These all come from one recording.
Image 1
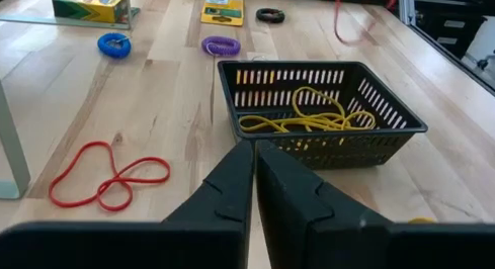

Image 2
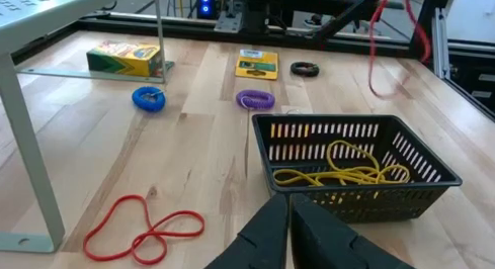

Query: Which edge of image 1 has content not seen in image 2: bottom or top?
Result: bottom
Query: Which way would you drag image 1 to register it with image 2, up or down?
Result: down
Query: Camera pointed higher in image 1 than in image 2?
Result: no
